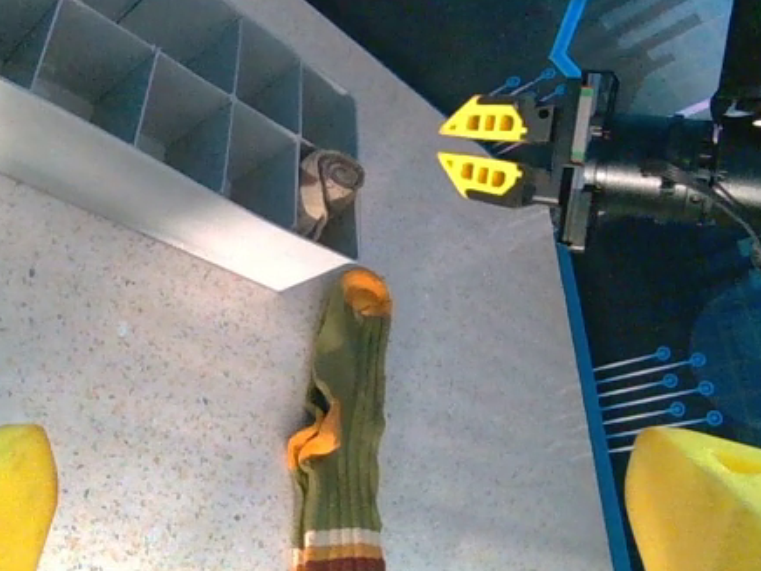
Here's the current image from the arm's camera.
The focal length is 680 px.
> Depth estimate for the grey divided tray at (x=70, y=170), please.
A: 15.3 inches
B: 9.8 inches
A
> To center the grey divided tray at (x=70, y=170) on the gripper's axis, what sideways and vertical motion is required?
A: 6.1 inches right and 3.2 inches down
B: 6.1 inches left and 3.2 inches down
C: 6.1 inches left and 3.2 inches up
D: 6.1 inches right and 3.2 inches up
B
